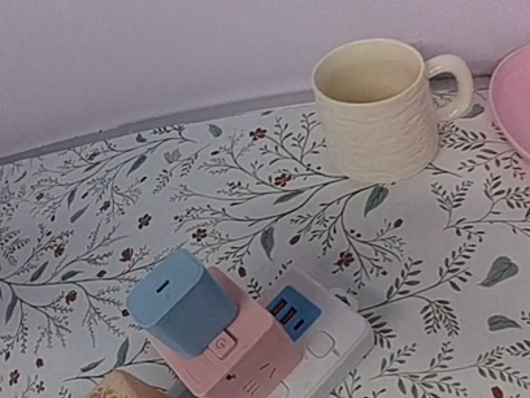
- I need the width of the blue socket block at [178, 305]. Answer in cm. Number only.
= 4.7
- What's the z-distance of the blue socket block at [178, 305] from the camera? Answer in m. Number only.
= 0.202
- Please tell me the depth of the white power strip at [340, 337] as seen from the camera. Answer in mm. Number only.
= 270
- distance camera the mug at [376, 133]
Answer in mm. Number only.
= 311
